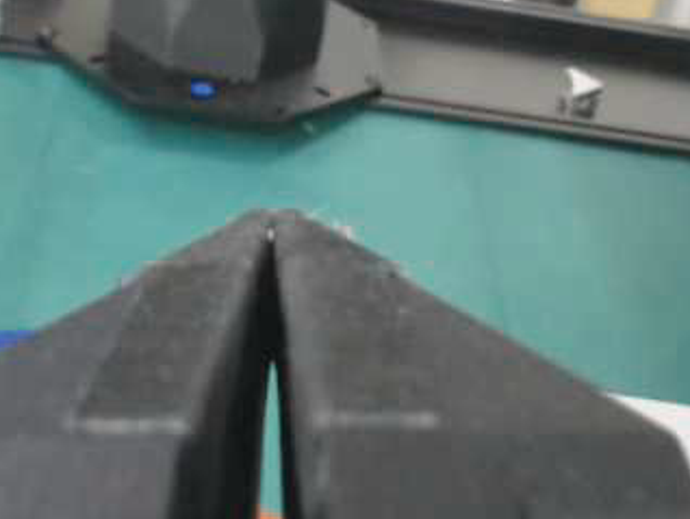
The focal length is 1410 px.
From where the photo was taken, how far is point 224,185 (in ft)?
2.341

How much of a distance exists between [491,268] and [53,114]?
245mm

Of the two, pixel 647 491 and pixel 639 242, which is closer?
pixel 647 491

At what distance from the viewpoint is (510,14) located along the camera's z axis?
0.921 meters

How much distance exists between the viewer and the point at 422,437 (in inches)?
3.49

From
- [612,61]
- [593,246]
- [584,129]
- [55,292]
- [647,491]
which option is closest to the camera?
[647,491]

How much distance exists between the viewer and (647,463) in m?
0.084

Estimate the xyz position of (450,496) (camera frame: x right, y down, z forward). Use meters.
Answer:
(0.006, 0.014, 0.082)

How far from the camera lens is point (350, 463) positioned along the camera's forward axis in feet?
0.281

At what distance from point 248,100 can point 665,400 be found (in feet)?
0.873

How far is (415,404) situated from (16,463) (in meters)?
0.026

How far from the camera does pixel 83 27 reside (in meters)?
0.784

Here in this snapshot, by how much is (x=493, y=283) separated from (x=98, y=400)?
1.969 feet

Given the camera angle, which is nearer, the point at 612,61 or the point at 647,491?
the point at 647,491

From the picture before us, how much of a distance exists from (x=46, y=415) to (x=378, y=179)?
26.00 inches

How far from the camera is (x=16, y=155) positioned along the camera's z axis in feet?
2.294

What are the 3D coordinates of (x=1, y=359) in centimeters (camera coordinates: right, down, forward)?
(-2.5, 0.7, 10.3)

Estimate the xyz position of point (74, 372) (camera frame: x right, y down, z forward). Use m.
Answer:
(-0.019, 0.008, 0.098)

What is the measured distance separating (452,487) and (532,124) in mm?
752

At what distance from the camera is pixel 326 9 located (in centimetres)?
79.1

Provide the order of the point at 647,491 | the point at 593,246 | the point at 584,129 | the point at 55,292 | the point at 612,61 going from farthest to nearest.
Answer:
the point at 612,61, the point at 584,129, the point at 593,246, the point at 55,292, the point at 647,491

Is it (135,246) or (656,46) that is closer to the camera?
(135,246)

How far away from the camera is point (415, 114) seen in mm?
815
